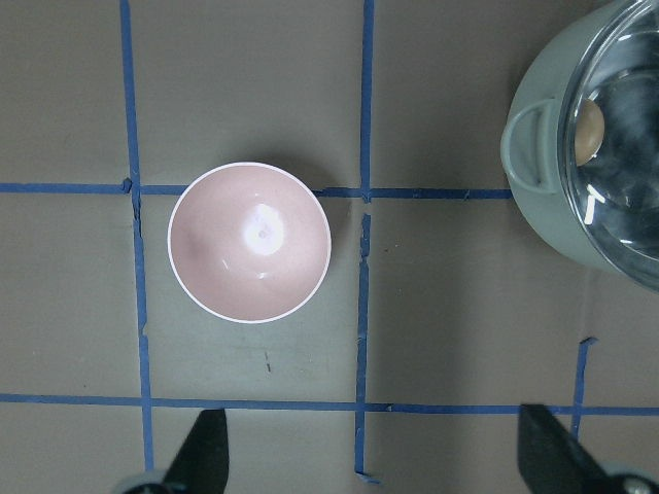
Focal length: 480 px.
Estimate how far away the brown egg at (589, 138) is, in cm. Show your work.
True size ~ 5.1 cm
Opposite edges: (589, 100), (589, 160)
Size in the image = 160 - 100 = 60 px
Distance from the camera = focal length * true size / size in the image = 480 * 5.1 / 60 = 40.8 cm
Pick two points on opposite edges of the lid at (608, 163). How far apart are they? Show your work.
True size ~ 16.8 cm
Opposite edges: (608, 25), (608, 258)
Size in the image = 258 - 25 = 233 px
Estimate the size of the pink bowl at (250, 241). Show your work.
True size ~ 14.8 cm
Opposite edges: (168, 242), (330, 242)
Size in the image = 330 - 168 = 162 px
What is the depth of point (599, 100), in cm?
43.7
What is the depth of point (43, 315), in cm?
51.9
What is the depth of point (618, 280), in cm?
50.0
